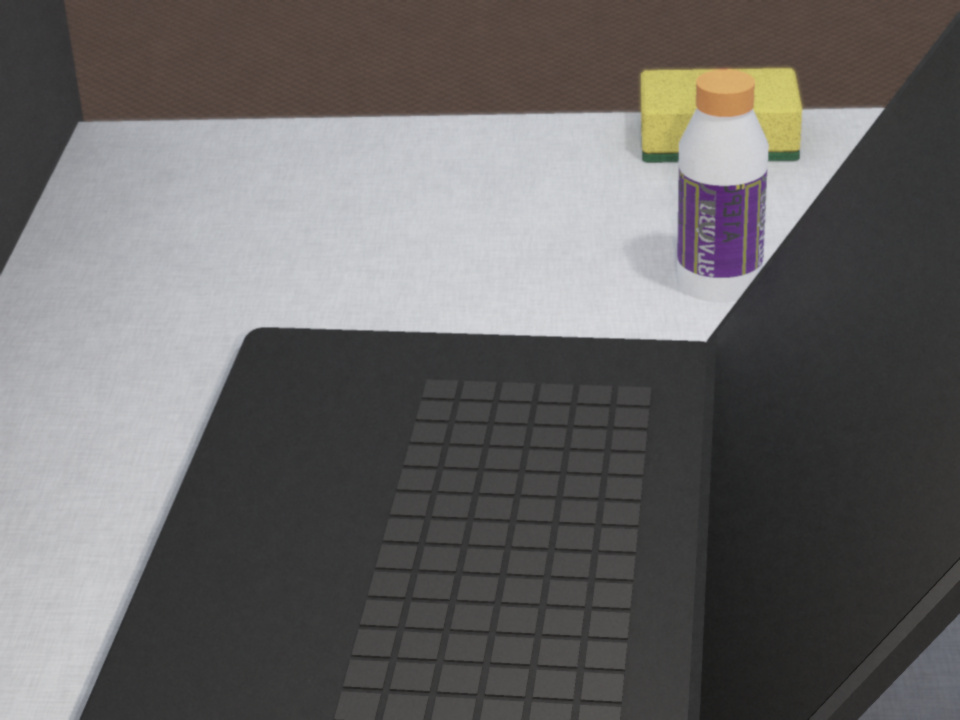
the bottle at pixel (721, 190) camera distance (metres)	1.002
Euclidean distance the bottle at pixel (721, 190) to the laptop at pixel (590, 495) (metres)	0.210
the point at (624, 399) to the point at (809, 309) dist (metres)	0.118
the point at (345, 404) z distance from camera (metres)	0.947
